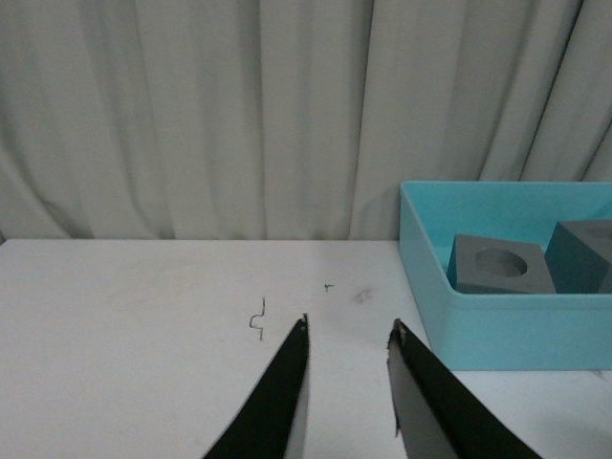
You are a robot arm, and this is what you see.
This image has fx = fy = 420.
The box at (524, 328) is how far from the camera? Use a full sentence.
The distance between the lens and the box at (524, 328) is 14.7 inches.
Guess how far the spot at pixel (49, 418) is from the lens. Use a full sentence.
The estimated depth of the spot at pixel (49, 418) from the camera is 14.5 inches.
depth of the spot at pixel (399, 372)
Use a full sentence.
Seen from the camera, the spot at pixel (399, 372) lies at a depth of 3.5 inches.
